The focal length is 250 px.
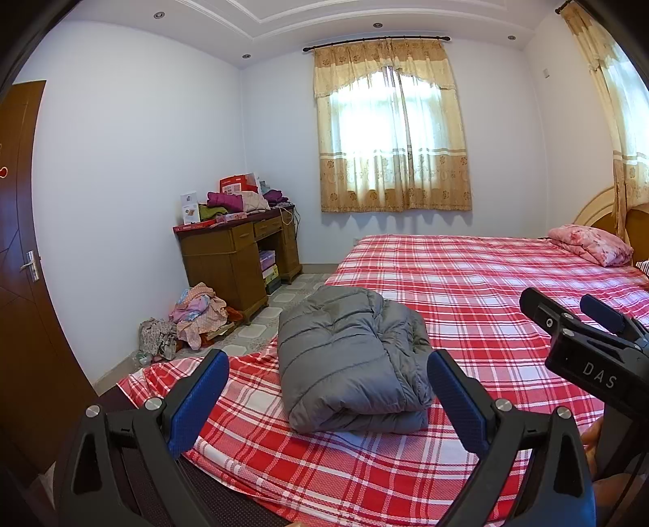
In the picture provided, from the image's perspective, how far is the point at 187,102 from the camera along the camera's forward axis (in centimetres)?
158.6

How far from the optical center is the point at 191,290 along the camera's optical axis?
1.644m

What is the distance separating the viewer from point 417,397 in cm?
27.6

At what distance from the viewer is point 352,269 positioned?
1.041 metres

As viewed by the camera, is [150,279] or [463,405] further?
[150,279]

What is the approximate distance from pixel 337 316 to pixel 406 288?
44.3 cm

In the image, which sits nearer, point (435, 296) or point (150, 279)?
point (435, 296)

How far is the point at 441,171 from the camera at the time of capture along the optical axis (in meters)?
2.078

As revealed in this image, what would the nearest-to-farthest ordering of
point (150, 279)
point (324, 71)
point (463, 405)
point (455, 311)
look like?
point (463, 405)
point (455, 311)
point (150, 279)
point (324, 71)

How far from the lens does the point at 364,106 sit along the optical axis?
6.670 ft

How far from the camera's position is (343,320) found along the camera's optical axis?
0.405 m

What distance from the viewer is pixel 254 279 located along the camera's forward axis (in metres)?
1.948

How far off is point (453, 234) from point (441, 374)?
8.464 ft

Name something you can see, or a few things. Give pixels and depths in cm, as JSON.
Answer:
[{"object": "grey quilted padded jacket", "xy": [349, 365], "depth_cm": 30.3}]

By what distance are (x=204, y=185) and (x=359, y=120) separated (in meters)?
1.645

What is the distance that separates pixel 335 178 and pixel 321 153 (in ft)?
0.998

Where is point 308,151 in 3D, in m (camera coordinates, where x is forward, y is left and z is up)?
(2.395, 0.207, 1.369)

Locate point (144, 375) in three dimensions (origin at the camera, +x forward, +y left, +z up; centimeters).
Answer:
(41.8, 41.7, -21.9)
